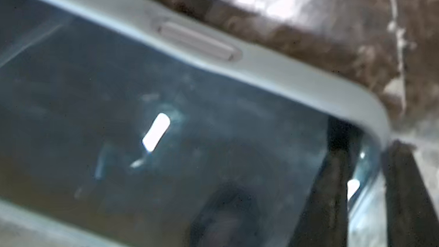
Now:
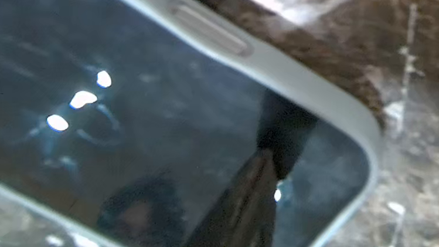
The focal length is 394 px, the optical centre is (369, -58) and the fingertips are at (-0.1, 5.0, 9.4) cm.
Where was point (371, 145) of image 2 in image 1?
[378, 127]
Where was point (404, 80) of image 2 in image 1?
[398, 55]
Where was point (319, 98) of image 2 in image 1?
[315, 89]
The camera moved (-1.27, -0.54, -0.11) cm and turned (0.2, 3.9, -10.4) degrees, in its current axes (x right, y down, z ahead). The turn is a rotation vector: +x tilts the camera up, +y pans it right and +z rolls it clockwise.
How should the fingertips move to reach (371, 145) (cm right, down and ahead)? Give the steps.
Match in image 1: (378, 127)
Lens distortion: small
Corrected for the turn = (378, 127) rotated by (-0.2, -3.9, 10.4) degrees = (317, 125)
Shift in x = 317 - 371 = -54 px
Pixels from centre = 317 - 369 = -52 px
Depth = (focal length · move right - pixels from centre · move ahead) / shift = (394 · (-1.27) - (-52) · (-0.11)) / (-54) = (-500.38 - 5.72) / (-54) = -506.1 / (-54) = 9.4 cm
Right of the camera ≈ 0.0 cm
Down from the camera ≈ 4.5 cm
Offset = (right, down, depth) - fingertips = (0.0, 4.5, 9.4) - (-0.1, 5.0, 9.4) = (0.1, -0.5, 0.0) cm
Between the fingers? yes
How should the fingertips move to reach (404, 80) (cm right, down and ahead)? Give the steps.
Match in image 1: (398, 55)
Lens distortion: small
Corrected for the turn = (398, 55) rotated by (-0.2, -3.9, 10.4) degrees = (350, 57)
Shift in x = 350 - 404 = -54 px
Pixels from centre = 350 - 369 = -19 px
Depth = (focal length · move right - pixels from centre · move ahead) / shift = (394 · (-1.27) - (-19) · (-0.11)) / (-54) = (-500.38 - 2.09) / (-54) = -502.47 / (-54) = 9.3 cm
Right of the camera ≈ 0.8 cm
Down from the camera ≈ 3.0 cm
Offset = (right, down, depth) - fingertips = (0.8, 3.0, 9.3) - (-0.1, 5.0, 9.4) = (0.9, -2.0, -0.1) cm
Between the fingers? no
